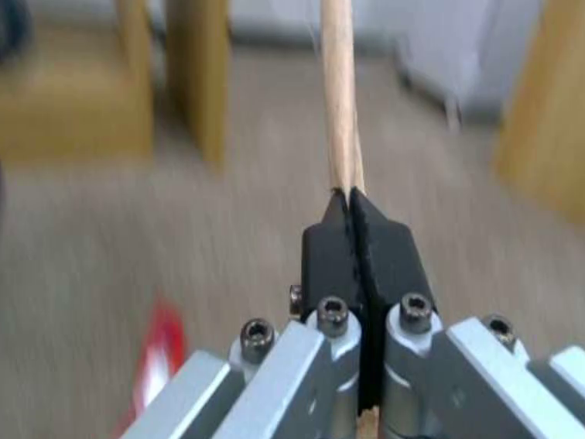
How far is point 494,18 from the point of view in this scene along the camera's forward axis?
1.065 metres

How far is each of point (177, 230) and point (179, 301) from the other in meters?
0.113

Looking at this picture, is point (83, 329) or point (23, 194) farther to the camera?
point (23, 194)

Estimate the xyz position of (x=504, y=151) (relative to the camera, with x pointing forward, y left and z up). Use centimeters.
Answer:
(89.7, -52.0, 12.6)

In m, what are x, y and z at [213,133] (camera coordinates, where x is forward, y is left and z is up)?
(0.712, 0.145, 0.120)

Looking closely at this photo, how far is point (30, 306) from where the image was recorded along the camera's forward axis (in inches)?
17.07

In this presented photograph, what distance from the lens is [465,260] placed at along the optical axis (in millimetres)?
585

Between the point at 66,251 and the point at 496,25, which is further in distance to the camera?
the point at 496,25

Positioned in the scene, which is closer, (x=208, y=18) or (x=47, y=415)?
(x=47, y=415)

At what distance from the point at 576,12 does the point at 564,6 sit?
0.025 meters

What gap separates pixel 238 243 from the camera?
1.783 ft

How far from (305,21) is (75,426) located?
1.371m

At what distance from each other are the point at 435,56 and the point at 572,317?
824 mm

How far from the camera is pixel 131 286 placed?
46.9 cm

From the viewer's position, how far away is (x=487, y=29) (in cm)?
107.3

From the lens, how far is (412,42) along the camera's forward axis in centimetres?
125.9

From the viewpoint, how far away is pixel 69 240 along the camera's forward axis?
1.677 feet

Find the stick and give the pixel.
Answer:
(339, 78)
